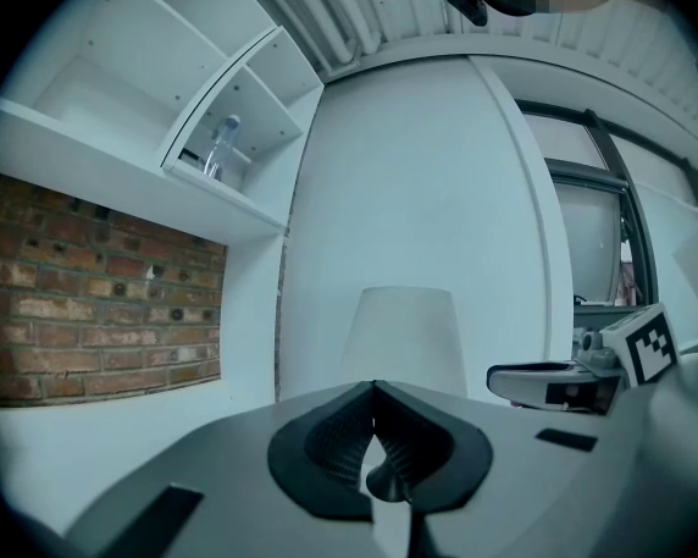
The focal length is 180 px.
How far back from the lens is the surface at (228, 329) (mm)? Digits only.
477
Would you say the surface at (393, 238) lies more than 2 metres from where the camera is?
No
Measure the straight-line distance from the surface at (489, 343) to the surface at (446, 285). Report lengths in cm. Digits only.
24.0
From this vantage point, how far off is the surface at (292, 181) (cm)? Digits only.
44.4
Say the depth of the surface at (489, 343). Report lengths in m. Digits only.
0.464
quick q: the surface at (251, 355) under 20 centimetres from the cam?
No
